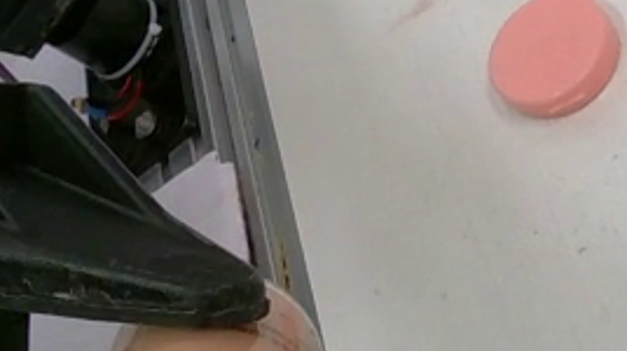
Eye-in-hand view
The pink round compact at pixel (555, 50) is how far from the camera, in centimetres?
39.7

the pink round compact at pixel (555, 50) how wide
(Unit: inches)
2.1

